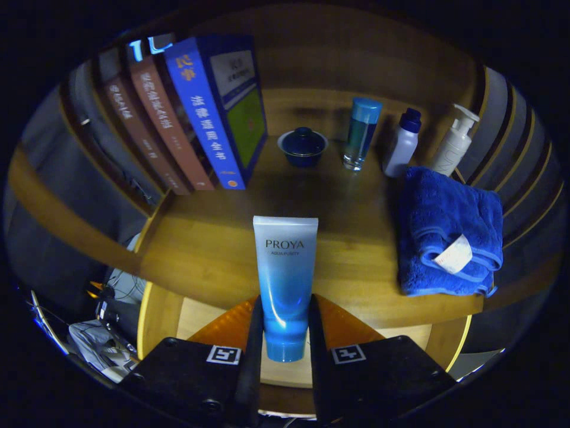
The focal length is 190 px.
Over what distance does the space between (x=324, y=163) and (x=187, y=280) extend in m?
0.282

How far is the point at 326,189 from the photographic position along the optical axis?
10.78 inches

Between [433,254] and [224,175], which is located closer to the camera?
[433,254]

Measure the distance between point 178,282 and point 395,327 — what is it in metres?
0.274

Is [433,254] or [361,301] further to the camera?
[361,301]

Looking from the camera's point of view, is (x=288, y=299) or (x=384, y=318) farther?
(x=384, y=318)

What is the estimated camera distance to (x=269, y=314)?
117mm

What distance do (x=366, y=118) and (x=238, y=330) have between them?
26.0cm

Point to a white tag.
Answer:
[454, 255]

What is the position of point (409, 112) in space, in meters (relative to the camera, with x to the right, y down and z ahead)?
(0.151, -0.146, 0.169)

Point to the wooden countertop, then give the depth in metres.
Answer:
(212, 249), 0.234 metres

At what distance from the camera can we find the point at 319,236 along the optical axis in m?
0.234

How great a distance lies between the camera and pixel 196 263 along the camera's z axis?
22.5 cm

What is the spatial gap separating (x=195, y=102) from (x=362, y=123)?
0.196 metres

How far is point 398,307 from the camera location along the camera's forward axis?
0.172 meters

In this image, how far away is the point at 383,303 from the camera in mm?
178

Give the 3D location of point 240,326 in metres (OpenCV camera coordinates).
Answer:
(-0.025, 0.071, 0.089)

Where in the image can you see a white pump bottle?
[453,142]

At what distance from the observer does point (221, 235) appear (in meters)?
0.246

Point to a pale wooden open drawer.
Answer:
(283, 371)

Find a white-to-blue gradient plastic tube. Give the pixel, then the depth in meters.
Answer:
(285, 279), 0.113 meters

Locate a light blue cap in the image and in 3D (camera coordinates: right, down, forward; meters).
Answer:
[366, 109], at (0.093, -0.139, 0.180)

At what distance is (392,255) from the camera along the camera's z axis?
20.9 cm
